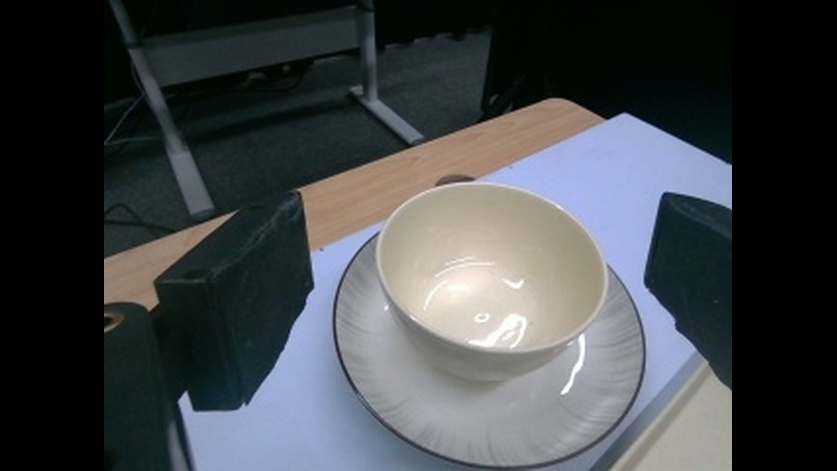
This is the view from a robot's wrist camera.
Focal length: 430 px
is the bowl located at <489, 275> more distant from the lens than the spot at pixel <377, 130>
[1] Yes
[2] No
2
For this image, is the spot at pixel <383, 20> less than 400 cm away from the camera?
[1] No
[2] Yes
2
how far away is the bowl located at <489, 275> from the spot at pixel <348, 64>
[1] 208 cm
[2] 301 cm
1
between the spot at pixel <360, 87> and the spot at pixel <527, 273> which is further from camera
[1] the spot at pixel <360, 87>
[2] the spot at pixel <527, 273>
1
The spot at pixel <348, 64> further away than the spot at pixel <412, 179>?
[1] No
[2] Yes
2
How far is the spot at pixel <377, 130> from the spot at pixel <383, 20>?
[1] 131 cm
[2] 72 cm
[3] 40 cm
2
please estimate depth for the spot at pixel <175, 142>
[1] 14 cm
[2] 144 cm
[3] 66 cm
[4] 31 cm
2
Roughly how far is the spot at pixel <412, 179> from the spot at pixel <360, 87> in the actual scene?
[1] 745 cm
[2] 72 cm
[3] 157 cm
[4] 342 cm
3
